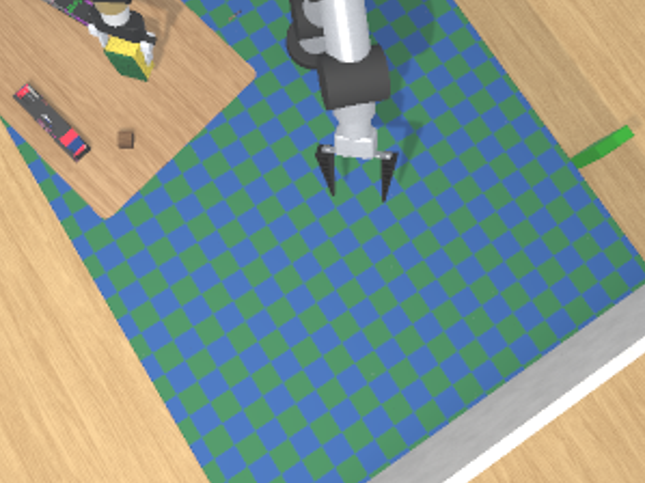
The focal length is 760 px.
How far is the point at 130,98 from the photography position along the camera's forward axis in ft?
5.103

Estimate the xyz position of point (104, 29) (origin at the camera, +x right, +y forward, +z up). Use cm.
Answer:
(-37.9, 126.9, 36.7)

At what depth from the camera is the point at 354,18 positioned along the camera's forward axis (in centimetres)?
114.8

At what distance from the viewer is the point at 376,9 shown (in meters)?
1.615

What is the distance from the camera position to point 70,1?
152.7 centimetres

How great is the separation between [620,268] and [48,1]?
4.304ft

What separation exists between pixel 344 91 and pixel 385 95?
0.072 metres

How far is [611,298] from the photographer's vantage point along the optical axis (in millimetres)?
1587

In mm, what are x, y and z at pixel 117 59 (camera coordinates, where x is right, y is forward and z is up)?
(-386, 1383, 342)

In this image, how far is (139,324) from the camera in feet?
4.969

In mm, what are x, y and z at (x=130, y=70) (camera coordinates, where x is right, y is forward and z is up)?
(-370, 1417, 329)

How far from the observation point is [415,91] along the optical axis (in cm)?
160.2

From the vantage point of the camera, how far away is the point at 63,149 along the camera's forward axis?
1.500 meters

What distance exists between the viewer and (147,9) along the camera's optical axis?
62.09 inches
